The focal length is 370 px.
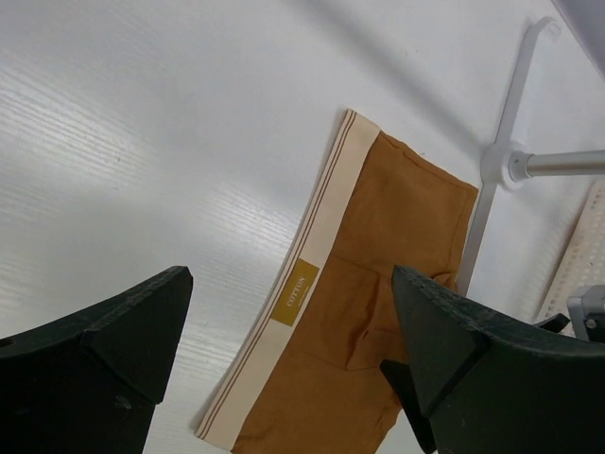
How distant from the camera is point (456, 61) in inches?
15.72

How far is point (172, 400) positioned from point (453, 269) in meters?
0.32

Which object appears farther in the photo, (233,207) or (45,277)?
(233,207)

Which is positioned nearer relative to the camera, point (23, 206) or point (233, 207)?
point (23, 206)

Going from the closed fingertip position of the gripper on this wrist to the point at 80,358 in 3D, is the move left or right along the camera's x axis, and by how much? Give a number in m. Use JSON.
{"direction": "left", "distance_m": 0.042}

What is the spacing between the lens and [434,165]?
0.40 meters

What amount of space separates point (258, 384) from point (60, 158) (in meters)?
0.23

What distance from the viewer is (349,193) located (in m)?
0.35

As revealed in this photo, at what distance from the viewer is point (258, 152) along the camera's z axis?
11.91 inches

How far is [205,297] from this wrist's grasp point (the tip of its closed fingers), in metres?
0.17

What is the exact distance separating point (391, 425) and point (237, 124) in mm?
351

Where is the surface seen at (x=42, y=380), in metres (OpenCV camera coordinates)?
(-0.048, 0.027, 0.067)

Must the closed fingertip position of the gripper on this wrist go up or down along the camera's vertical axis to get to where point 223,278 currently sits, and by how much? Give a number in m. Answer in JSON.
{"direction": "down", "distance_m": 0.021}

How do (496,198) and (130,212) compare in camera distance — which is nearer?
(130,212)

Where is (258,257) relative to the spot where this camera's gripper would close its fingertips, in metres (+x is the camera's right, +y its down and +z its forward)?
(-0.034, 0.005, 0.163)

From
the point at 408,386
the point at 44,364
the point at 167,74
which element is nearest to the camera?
the point at 44,364

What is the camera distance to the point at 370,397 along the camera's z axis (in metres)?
0.39

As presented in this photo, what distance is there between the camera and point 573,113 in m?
0.52

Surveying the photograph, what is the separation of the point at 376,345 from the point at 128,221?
0.865 feet

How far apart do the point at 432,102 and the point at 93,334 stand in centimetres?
39.0

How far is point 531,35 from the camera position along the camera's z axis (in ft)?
1.45

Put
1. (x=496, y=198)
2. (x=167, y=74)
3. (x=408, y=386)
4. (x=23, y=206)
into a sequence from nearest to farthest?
(x=23, y=206) → (x=167, y=74) → (x=408, y=386) → (x=496, y=198)

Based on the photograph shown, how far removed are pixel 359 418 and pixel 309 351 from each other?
0.10 meters

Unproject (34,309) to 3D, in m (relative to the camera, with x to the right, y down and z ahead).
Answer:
(-0.178, 0.051, 0.240)

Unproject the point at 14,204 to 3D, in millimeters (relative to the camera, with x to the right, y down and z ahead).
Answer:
(-182, -17, 229)

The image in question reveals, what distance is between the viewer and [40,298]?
0.790 feet

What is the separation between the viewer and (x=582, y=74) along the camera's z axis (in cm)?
52.3
